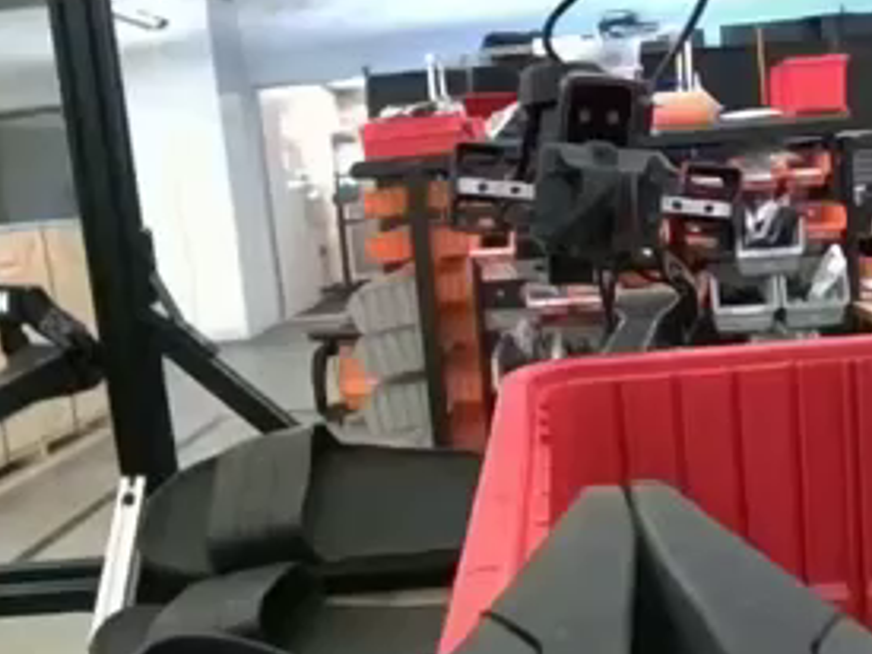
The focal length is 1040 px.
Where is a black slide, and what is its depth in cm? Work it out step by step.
Location: (350, 509)
Edges: (307, 427), (313, 569)
Size in pixels = √((313 − 307)² + (569 − 427)²) = 142 px
Real size ≈ 10.0 cm
Distance from the camera = focal length × real size / size in pixels = 1040 × 10.0 / 142 = 73.2 cm
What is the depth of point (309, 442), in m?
0.73
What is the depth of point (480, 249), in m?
2.59
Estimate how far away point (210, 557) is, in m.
0.71
